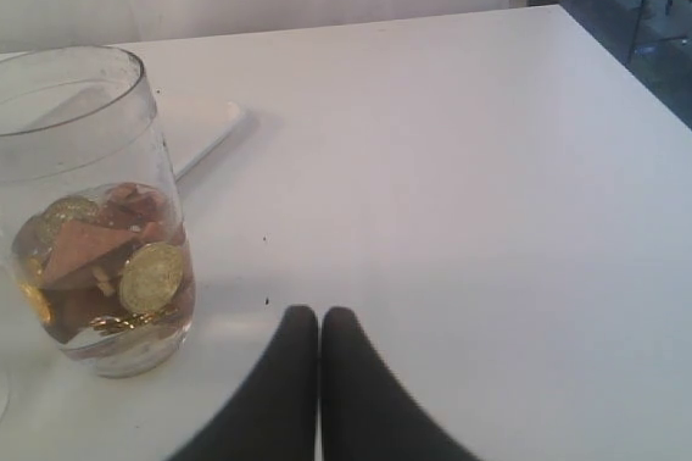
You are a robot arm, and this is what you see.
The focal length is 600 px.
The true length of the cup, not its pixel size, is 17 centimetres.
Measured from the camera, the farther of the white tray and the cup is the white tray.
